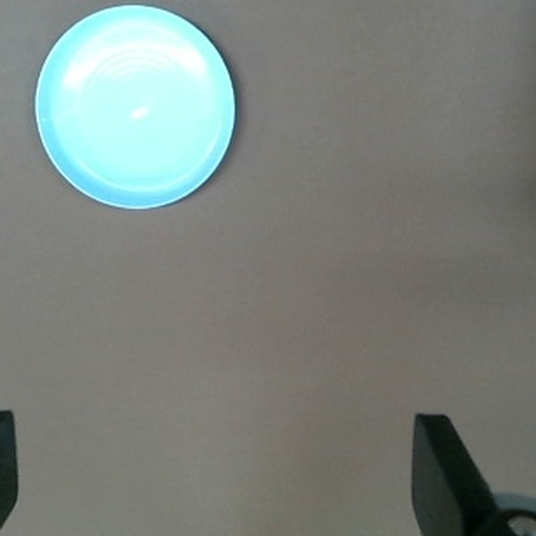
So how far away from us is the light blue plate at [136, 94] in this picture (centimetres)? about 63 cm
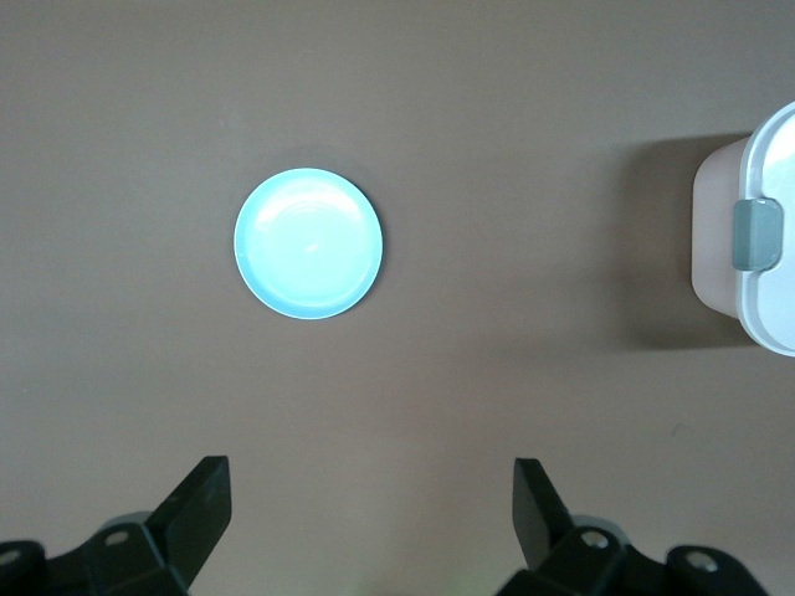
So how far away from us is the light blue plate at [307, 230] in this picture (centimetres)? about 60 cm
